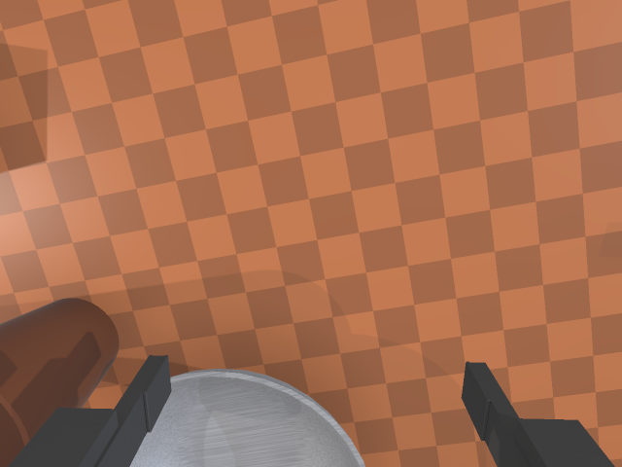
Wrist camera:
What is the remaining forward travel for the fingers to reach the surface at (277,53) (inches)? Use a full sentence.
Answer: In the pointing direction, the distance still to close between the jaws and the surface at (277,53) is 4.9 inches.
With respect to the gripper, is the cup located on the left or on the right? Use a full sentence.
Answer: The side of the gripper that the cup is on is the left.
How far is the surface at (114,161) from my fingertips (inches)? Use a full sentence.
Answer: The gap from the gripper tips to the surface at (114,161) is around 7.1 inches.
